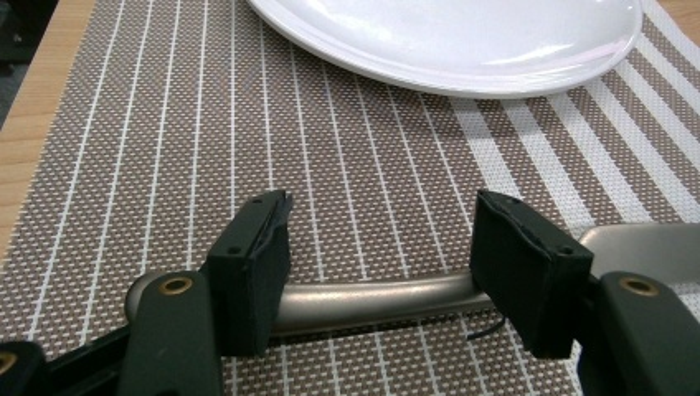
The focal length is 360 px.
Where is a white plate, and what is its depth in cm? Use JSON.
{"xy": [472, 48], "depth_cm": 16.6}
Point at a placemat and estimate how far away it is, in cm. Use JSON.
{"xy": [210, 117], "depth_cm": 13.6}
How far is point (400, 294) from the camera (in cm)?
10.0
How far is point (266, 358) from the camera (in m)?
0.09
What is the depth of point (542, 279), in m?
0.07
